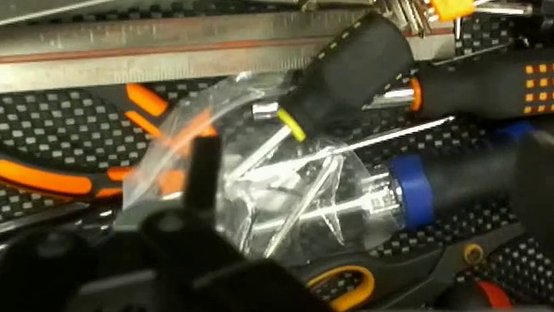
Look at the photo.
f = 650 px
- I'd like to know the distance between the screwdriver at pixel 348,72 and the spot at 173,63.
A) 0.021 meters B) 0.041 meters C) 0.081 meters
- C
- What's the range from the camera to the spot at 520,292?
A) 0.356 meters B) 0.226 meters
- A
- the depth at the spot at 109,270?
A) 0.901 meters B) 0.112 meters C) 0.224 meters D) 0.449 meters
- B
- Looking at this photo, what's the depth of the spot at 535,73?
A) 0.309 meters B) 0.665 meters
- A
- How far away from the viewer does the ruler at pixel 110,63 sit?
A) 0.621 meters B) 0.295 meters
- B
